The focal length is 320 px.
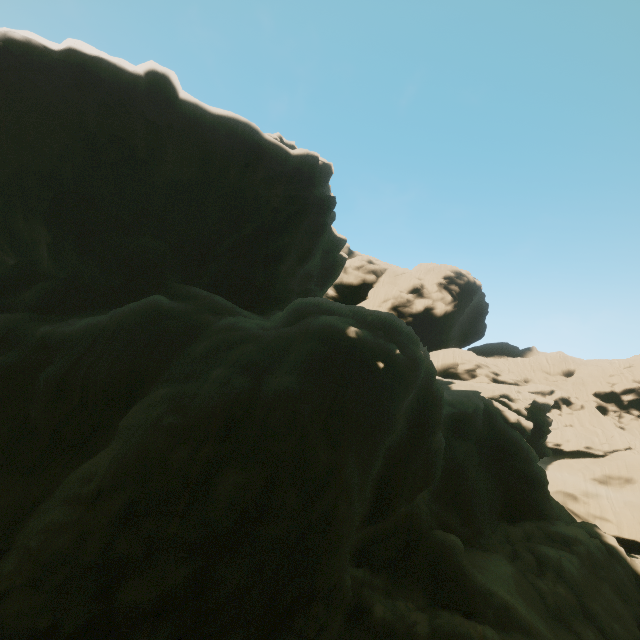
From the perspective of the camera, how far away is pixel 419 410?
19.6 meters

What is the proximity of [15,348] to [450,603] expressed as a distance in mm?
28281

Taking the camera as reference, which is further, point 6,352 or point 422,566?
point 6,352

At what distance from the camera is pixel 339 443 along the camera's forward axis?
42.2 ft

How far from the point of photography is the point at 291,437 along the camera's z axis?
12.5 metres

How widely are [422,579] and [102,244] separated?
29.3 m

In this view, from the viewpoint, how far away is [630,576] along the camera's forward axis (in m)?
21.4

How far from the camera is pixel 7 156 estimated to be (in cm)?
2167

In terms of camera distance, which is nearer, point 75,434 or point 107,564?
point 107,564

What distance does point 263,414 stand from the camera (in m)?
13.5

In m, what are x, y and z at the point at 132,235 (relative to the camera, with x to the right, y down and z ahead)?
(-15.06, -6.79, 25.70)

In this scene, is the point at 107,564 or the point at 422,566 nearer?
the point at 107,564

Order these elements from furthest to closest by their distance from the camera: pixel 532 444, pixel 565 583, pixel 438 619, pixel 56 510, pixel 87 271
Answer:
pixel 532 444
pixel 87 271
pixel 565 583
pixel 438 619
pixel 56 510

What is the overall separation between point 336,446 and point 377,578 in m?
10.7

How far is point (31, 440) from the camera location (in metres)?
16.6

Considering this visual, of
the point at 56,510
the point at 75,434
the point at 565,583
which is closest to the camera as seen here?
the point at 56,510

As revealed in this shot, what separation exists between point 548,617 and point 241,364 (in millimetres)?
20549

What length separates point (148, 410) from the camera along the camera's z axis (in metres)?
14.5

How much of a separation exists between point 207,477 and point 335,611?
23.3 ft

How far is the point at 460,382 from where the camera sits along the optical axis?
41969mm

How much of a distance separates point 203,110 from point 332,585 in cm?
3373

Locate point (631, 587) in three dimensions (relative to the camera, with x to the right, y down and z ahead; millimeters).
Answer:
(19910, 17098, 20453)

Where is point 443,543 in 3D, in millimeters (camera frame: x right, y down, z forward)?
(6983, 12637, 18094)
